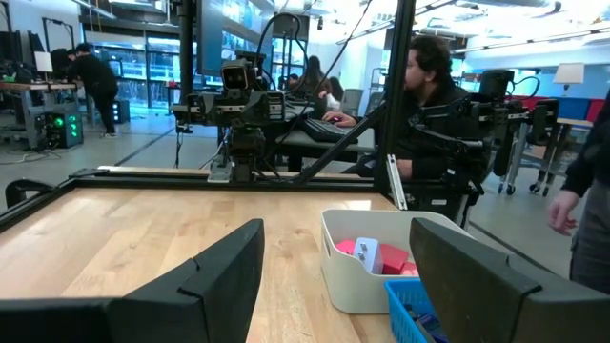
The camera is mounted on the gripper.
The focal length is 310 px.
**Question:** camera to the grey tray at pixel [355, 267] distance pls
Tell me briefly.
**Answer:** Around 0.345 m.

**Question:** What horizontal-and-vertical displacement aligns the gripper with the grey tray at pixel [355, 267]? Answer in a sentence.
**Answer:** The move is 0.042 m right and 0.160 m down.

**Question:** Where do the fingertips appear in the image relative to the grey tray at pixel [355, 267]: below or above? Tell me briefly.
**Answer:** In the image, the fingertips are above the grey tray at pixel [355, 267].

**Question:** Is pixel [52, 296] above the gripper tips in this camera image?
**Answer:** No.

